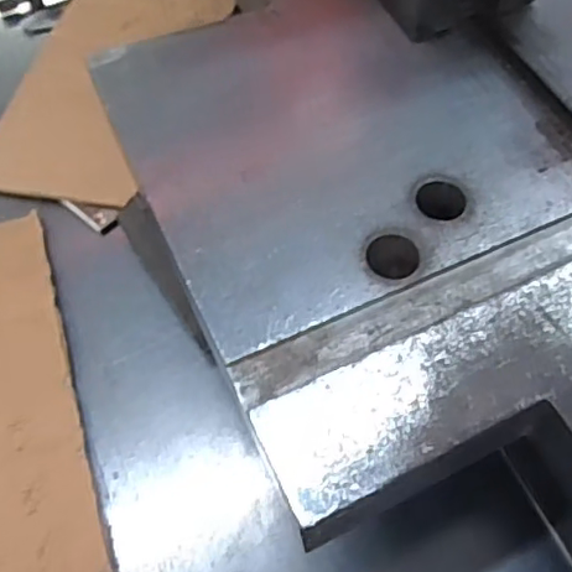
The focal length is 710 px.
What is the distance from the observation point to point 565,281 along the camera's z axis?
0.418 metres

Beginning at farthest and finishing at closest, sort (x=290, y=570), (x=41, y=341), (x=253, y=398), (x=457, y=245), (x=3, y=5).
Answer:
(x=3, y=5)
(x=41, y=341)
(x=290, y=570)
(x=457, y=245)
(x=253, y=398)

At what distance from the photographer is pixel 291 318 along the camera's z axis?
16.39 inches

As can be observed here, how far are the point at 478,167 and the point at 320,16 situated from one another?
0.651 feet

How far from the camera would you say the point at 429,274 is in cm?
42.8

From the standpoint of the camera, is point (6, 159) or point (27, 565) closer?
point (27, 565)

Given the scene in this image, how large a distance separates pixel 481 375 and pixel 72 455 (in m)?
0.301

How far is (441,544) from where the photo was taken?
0.481m

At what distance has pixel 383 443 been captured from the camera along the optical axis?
0.371m

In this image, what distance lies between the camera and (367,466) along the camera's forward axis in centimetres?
36.5

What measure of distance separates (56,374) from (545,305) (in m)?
0.362

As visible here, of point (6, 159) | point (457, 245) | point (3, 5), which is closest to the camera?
point (457, 245)

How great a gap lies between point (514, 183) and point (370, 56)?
0.524 feet

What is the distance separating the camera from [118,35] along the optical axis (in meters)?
0.758

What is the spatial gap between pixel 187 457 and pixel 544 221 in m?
0.302

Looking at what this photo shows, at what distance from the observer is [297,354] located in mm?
408

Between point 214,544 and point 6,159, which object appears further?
point 6,159

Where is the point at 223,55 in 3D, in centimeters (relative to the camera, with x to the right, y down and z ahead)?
(-4.6, -17.6, 54.8)

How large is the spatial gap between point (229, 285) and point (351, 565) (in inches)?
8.16

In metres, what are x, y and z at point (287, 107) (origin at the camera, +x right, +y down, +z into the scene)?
(0.003, -0.129, 0.514)

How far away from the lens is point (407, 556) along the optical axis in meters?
0.478

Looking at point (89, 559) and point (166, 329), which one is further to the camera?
point (166, 329)

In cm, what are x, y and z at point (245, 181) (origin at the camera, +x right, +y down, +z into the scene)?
(-2.5, -6.9, 47.4)
